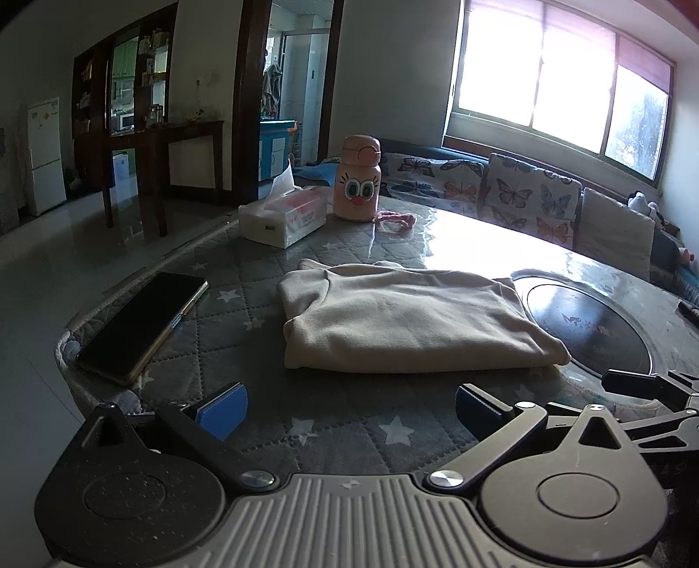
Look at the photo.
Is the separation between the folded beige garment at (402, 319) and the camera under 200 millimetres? No.
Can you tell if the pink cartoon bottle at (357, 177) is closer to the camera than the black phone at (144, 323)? No.
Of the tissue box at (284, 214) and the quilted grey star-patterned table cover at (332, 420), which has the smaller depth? The quilted grey star-patterned table cover.
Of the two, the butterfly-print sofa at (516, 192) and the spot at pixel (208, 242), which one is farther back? The butterfly-print sofa at (516, 192).
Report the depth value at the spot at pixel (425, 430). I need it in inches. Approximately 8.9 inches.
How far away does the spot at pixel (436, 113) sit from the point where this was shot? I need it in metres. Approximately 1.795 metres.
